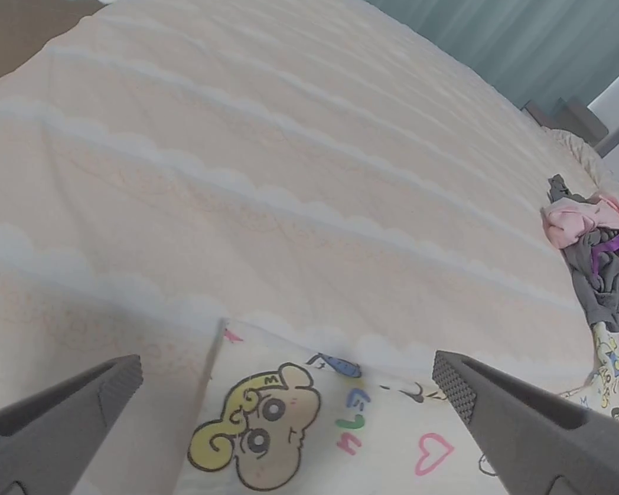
- Depth ordering question: the surface at (315, 59) in front of the surface at (280, 465) relative to the camera? Write 1 for yes and 0 for no.
= 0
- I'd like the distance from the camera to the surface at (254, 124). (in millimetres) Just the number.
= 195
- Could you estimate how far the surface at (356, 279) is from the camera? (in millimetres) Just the number.
= 165
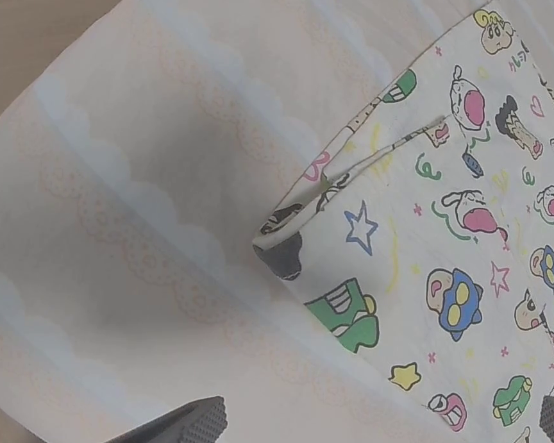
- Depth ordering question: the surface at (214, 47) in front of the surface at (540, 375) relative to the camera? Write 1 for yes and 0 for no.
= 1
- I'd like the distance from the camera to the surface at (265, 34). (in millimetres) Just the number.
= 180
- Could you estimate how far the surface at (438, 268) is from the camera? (in millimetres) Just the number.
= 183
